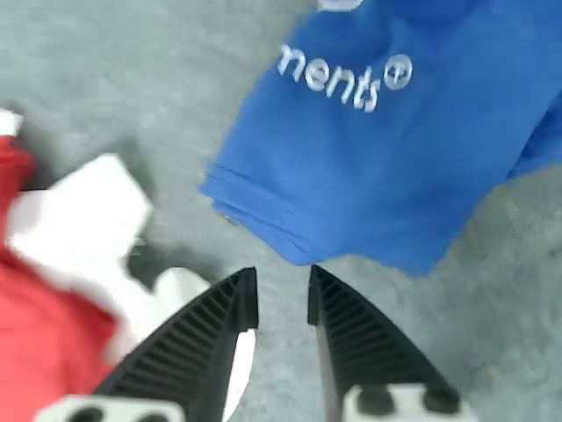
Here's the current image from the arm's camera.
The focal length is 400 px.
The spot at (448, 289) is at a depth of 22.5 cm.
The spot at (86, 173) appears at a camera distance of 21.0 cm.
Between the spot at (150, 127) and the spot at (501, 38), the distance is 18.6 cm.
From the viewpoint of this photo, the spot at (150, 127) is 23.2 cm away.
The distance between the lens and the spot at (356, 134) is 19.3 cm.
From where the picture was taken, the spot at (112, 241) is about 21.1 cm away.
